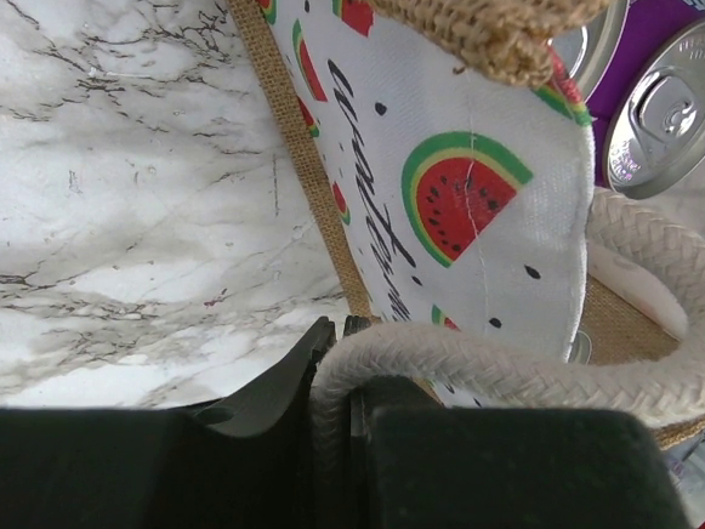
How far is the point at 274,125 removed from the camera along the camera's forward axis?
0.209 meters

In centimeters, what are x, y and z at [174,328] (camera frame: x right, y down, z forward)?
(-9.2, 3.3, 24.7)

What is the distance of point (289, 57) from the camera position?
0.173m

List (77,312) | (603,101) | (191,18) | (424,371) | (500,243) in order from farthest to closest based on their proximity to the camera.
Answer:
(77,312) → (191,18) → (603,101) → (500,243) → (424,371)

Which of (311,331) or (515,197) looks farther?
(311,331)

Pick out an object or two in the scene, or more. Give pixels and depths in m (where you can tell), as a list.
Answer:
- purple can [651, 79]: 0.124 m
- rope handle [517, 376]

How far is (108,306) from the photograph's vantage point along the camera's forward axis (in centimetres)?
22.6

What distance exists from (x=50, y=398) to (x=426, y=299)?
0.672 ft

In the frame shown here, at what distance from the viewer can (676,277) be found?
0.081m

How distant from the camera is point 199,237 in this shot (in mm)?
225

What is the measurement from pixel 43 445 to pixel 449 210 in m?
0.095

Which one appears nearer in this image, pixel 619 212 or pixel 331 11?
pixel 619 212

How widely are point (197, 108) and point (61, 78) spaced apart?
4.7 cm

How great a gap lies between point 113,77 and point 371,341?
0.153 meters

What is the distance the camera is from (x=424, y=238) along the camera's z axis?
0.132 m

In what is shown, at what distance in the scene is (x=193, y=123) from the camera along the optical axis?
19.5 centimetres

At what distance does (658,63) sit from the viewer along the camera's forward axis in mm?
122

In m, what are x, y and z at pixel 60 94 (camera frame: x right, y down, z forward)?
(-0.105, -0.061, 0.171)
